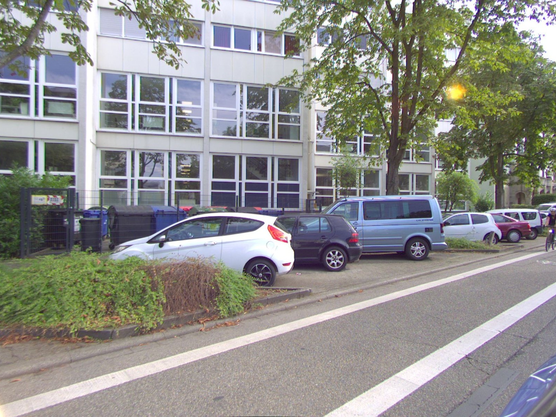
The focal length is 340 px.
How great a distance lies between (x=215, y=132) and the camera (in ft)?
59.9

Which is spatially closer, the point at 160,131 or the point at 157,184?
the point at 160,131

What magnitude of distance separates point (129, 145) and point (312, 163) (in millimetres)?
11770

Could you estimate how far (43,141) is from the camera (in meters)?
14.5

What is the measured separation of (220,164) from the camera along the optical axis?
2249cm

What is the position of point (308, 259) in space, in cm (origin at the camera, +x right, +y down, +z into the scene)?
(77, 123, 872)

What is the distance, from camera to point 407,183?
102 feet

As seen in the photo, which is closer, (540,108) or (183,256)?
(183,256)

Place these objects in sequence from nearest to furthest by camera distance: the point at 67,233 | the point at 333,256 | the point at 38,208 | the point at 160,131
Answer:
the point at 333,256
the point at 67,233
the point at 38,208
the point at 160,131

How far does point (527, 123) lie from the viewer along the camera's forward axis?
20.0 m

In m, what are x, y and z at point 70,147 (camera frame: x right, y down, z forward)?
(-10.47, -2.97, 16.98)

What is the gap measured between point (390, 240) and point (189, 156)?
1295cm

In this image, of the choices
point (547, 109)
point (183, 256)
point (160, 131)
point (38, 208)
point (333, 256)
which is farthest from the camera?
point (547, 109)

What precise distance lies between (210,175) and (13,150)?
1100cm

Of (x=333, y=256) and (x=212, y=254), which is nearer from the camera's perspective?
(x=212, y=254)

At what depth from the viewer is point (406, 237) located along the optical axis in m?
10.7

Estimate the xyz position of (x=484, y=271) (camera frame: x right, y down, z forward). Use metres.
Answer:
(5.06, 1.49, 8.70)

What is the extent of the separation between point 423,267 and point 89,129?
1475 cm

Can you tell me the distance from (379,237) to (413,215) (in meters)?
1.26

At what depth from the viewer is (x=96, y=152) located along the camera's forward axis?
16.5 meters

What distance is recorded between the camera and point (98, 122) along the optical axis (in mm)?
16564

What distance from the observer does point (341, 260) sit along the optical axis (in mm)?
8666

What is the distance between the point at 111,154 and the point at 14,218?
427 inches
